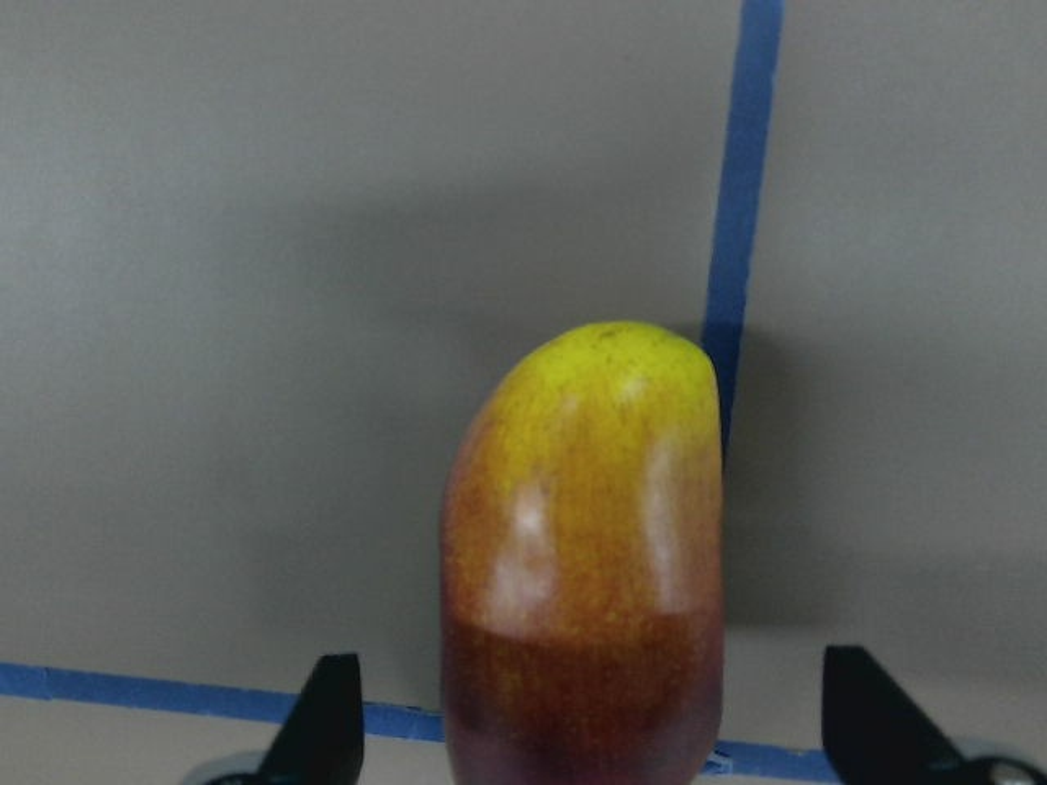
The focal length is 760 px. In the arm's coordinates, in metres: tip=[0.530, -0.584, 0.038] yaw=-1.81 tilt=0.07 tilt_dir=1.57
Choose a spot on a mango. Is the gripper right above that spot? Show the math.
Mango: pixel (583, 584)
Going straight down, the gripper lands at: (586, 667)
Gap right in the picture ≈ -0.001 m
Gap up in the picture ≈ 0.025 m
Picture right, in the arm's axes = (cos(yaw), sin(yaw)) = (cos(-1.81), sin(-1.81)) = (-0.237, -0.972)
Picture up, in the arm's axes = (-sin(yaw), cos(yaw)) = (0.972, -0.237)
Move = gap right · picture right + gap up · picture up = -0.001 · (-0.237, -0.972) + 0.025 · (0.972, -0.237) = (0.025, -0.005) m
New position = tip + move = (0.530, -0.584) + (0.025, -0.005) = (0.555, -0.589) m
Length of the move = √(0.025² + (-0.005)²) = 0.025 m
Lined up (within 0.02 m)? 0.025 ≥ 0.02, so no
